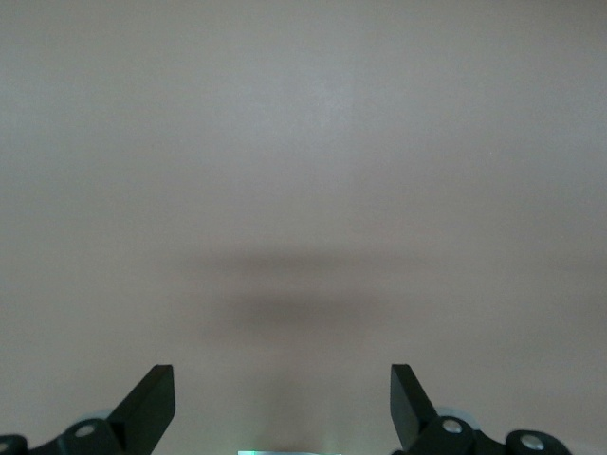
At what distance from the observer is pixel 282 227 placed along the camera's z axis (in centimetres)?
60.1

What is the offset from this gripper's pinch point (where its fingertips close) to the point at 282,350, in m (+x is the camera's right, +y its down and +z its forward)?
(-0.032, 0.144, 0.475)

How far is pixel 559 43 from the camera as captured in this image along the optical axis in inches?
21.52

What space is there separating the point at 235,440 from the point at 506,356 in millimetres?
509

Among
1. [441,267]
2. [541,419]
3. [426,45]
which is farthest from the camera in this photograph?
[541,419]

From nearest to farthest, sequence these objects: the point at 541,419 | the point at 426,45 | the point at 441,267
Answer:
the point at 426,45, the point at 441,267, the point at 541,419

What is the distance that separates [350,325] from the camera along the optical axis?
630 millimetres

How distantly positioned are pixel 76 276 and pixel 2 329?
17.1cm

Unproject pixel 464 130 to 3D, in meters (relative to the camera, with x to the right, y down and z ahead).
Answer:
(0.246, -0.158, 0.571)

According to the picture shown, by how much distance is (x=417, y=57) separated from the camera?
0.553 m

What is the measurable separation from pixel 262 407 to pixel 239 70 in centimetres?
57.2

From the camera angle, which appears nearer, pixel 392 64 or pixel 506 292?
pixel 392 64

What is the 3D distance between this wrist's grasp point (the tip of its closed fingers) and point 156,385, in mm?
55

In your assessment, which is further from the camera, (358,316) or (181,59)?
(358,316)

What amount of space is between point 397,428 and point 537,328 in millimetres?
612

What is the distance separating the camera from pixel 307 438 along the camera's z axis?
2.193ft

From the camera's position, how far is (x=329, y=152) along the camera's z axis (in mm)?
579

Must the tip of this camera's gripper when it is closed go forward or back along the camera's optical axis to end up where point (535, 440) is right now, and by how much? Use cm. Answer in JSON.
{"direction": "back", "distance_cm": 7.0}

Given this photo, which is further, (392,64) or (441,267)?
(441,267)

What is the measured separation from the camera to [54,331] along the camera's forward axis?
25.15 inches

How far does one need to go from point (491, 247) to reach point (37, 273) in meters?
0.765

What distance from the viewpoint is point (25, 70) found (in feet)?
1.848

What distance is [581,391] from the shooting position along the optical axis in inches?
25.44

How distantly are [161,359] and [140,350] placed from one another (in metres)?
0.040

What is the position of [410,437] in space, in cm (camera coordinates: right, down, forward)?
(3.5, 7.0, 12.5)

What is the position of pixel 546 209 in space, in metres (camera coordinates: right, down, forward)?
(0.389, -0.037, 0.590)

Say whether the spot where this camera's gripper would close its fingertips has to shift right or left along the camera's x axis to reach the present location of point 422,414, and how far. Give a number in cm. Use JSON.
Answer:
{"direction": "right", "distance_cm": 4.7}
